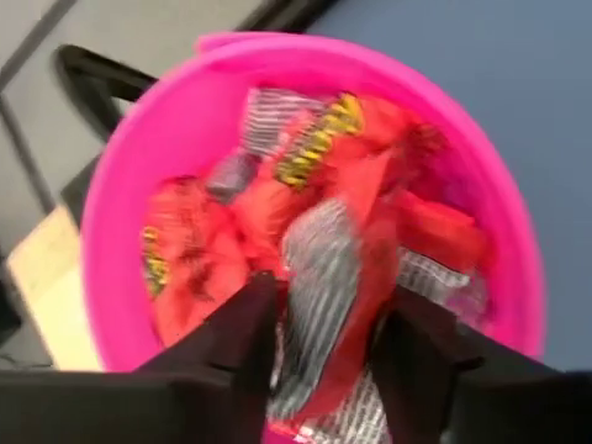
The camera depth at pixel (x=33, y=179) is 1490 millimeters.
The red-and-silver candy at (x=333, y=290) has a depth from the camera of 83 millimeters.
Of pixel (x=65, y=116) and pixel (x=331, y=216), the more remote from the camera is pixel (x=65, y=116).
Relative to the camera, pixel (x=67, y=32) sits at a depth of 1400 millimeters.
